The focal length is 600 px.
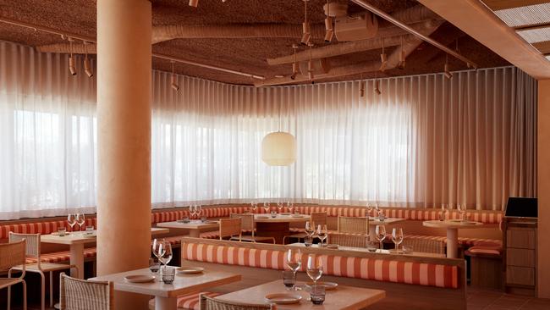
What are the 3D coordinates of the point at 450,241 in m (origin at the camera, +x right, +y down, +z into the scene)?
(2.55, 1.26, 8.70)

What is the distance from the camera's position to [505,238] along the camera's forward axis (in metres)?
8.00

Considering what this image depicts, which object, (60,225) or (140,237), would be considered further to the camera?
(60,225)

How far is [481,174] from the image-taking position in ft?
33.6

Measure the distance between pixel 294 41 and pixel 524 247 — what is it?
4203 mm

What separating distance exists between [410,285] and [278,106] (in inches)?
321

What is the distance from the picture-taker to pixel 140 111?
19.7ft

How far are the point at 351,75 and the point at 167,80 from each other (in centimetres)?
343

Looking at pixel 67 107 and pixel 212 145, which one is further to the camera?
pixel 212 145

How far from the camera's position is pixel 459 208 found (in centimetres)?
1034

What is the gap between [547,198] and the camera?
7.75 m

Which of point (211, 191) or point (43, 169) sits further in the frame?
point (211, 191)

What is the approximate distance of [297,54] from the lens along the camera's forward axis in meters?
9.12

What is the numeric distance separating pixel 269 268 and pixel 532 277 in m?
4.25

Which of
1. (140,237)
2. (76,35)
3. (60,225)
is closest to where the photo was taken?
(140,237)

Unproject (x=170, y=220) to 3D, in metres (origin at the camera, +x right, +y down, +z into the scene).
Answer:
(-1.83, 1.15, 10.52)

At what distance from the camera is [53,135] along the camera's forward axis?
899 centimetres

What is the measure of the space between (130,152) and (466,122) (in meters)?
6.63

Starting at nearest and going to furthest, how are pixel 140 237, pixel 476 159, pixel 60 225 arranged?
pixel 140 237, pixel 60 225, pixel 476 159

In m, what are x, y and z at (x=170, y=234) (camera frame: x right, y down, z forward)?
(-1.86, 1.41, 10.69)

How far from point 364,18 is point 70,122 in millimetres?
4982

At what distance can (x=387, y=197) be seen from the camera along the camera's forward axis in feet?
36.9

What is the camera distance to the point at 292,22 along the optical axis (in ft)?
24.6
